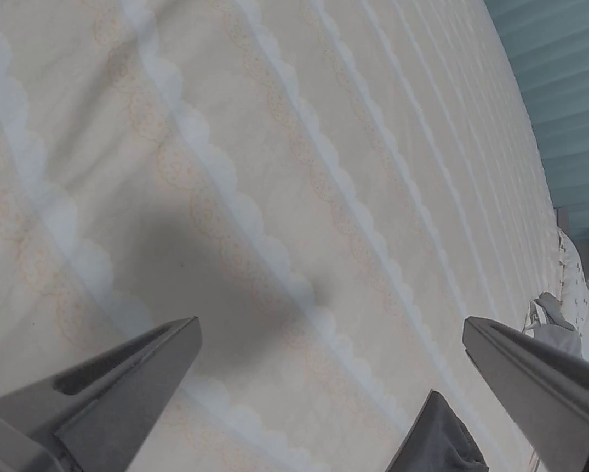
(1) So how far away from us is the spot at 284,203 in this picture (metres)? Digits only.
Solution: 0.17
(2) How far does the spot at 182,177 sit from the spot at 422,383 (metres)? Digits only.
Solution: 0.28
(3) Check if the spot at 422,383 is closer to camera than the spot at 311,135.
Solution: No
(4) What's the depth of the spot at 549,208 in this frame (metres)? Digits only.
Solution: 0.89
